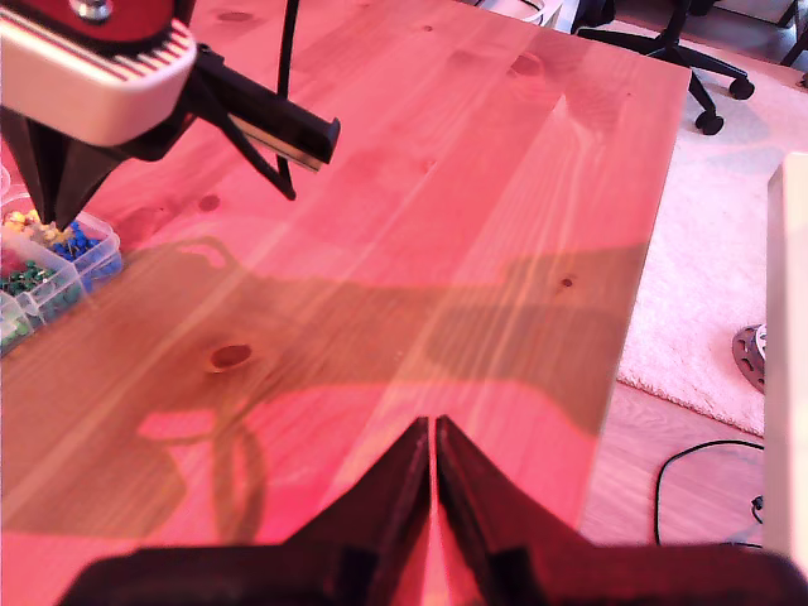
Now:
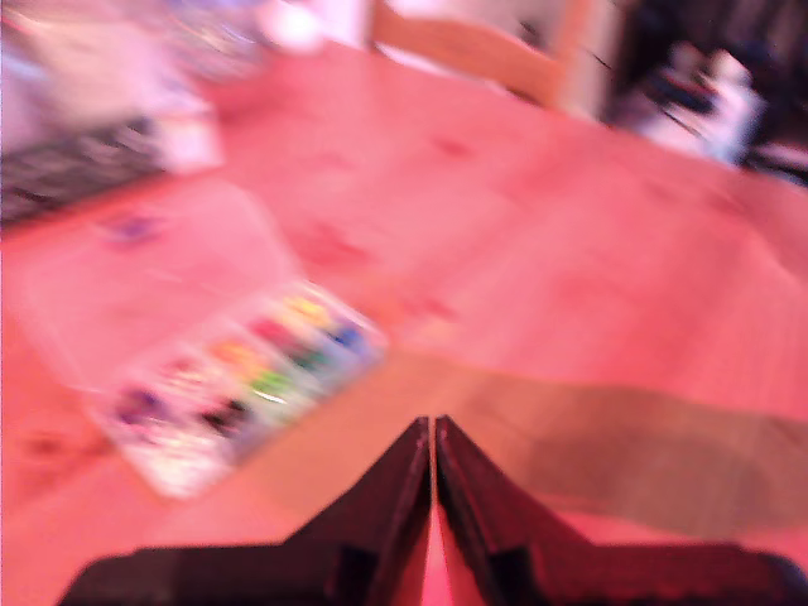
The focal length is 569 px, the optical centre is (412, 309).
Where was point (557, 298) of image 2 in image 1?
[348, 179]
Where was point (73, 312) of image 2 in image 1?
out of view
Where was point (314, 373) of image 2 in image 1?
[30, 293]
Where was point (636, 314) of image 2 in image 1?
[433, 189]
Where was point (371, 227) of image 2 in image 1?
hidden
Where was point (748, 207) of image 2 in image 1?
[555, 69]
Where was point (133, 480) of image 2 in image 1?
out of view
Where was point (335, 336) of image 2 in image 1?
[62, 246]
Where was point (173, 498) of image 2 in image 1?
out of view
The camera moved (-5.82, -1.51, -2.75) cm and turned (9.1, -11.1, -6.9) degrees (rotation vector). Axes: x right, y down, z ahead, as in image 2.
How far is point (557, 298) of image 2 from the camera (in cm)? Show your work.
In image 1: (348, 179)
Lens distortion: small
Without the rotation = (348, 179) rotated by (-9.1, 11.1, 6.9) degrees = (469, 272)
Parallax in x = 469 - 557 = -88 px
Pixels from centre = 469 - 412 = 57 px
Depth = (focal length × move right - pixels from centre × move ahead) / parallax = (569 × (-5.82) - 57 × (-2.75)) / (-88) = (-3311.58 - (-156.75)) / (-88) = -3154.83 / (-88) = 35.9 cm
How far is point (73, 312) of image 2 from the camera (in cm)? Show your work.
In image 1: out of view, so can't triangulate
Estimated depth ≈ 26.8 cm
